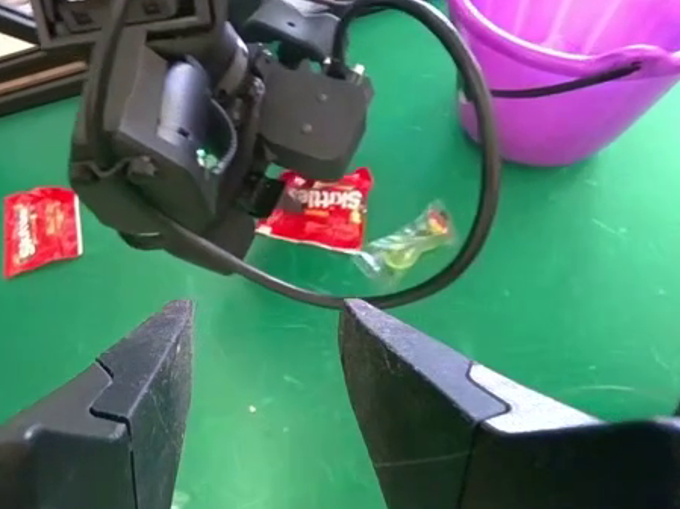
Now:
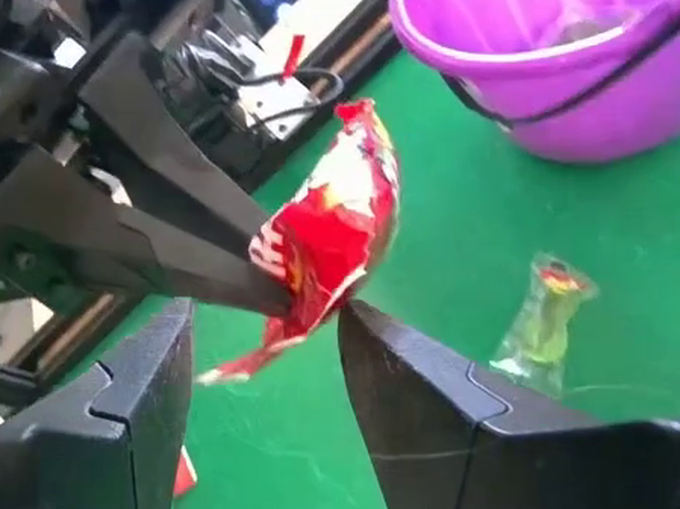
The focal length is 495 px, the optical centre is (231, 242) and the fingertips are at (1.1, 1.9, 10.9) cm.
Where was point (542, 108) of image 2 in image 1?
[502, 87]
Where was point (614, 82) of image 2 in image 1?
[556, 91]
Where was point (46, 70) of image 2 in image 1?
out of view
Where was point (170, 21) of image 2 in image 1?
out of view
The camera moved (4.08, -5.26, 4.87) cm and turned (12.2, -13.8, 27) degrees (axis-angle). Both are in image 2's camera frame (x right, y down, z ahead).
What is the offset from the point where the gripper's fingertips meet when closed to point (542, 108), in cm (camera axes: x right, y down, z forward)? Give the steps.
Match in image 1: (502, 87)
Lens distortion: small
Corrected for the turn = (502, 87) rotated by (-12.2, 13.8, -27) degrees = (559, 38)
Disparity in y = 38 - 108 = -70 px
Pixels from centre = 38 - 242 = -204 px
Depth = (focal length * move down - pixels from centre * move ahead) / disparity = (495 * (-5.26) - (-204) * 4.87) / (-70) = (-2603.7 - (-993.48)) / (-70) = -1610.22 / (-70) = 23.0 cm
Right of the camera: about 14.7 cm
Down from the camera: about -6.3 cm
Offset = (right, down, depth) - fingertips = (14.7, -6.3, 23.0) - (1.1, 1.9, 10.9) = (13.6, -8.2, 12.1) cm
Between the fingers? no
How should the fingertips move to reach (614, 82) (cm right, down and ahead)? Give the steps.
Match in image 1: (556, 91)
Lens distortion: small
Corrected for the turn = (556, 91) rotated by (-12.2, 13.8, -27) degrees = (620, 9)
Disparity in y = 9 - 82 = -73 px
Pixels from centre = 9 - 242 = -233 px
Depth = (focal length * move down - pixels from centre * move ahead) / disparity = (495 * (-5.26) - (-233) * 4.87) / (-73) = (-2603.7 - (-1134.71)) / (-73) = -1468.99 / (-73) = 20.1 cm
Right of the camera: about 15.8 cm
Down from the camera: about -6.6 cm
Offset = (right, down, depth) - fingertips = (15.8, -6.6, 20.1) - (1.1, 1.9, 10.9) = (14.7, -8.5, 9.2) cm
Between the fingers? no
